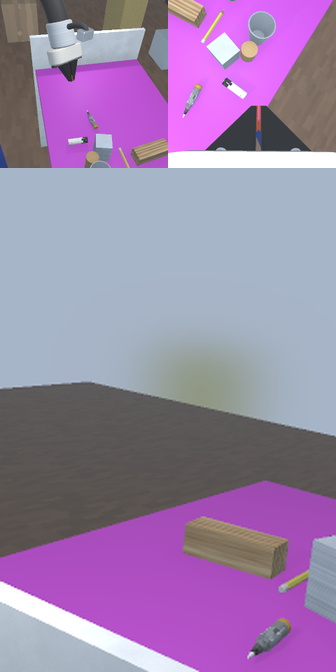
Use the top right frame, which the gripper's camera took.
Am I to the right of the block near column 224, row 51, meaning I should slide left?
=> yes
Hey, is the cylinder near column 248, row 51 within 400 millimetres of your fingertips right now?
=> yes
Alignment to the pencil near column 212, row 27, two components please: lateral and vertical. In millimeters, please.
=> Correction is 126 millimetres to the left and 39 millimetres up.
